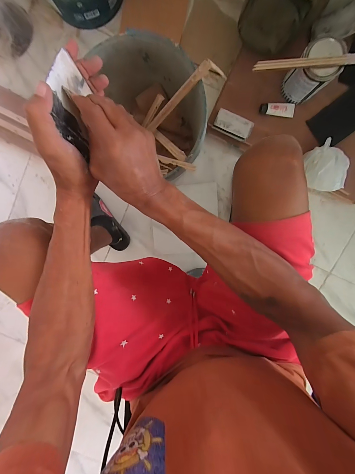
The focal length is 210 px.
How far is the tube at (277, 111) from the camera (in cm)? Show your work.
Endpoints: (259, 108), (294, 111)
Actual size ≈ 10.8 cm
Apparent size = sqrt((294 - 259)^2 + (111 - 108)^2) = 35 px
Distance from the camera = focal length * actual size / apparent size = 210 * 10.8 / 35 = 64.8 cm
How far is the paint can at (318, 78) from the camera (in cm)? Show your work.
Endpoints: (339, 39), (291, 103)
Actual size ≈ 21.4 cm
Apparent size = sqrt((339 - 291)^2 + (103 - 39)^2) = 80 px
Distance from the camera = focal length * actual size / apparent size = 210 * 21.4 / 80 = 56.2 cm
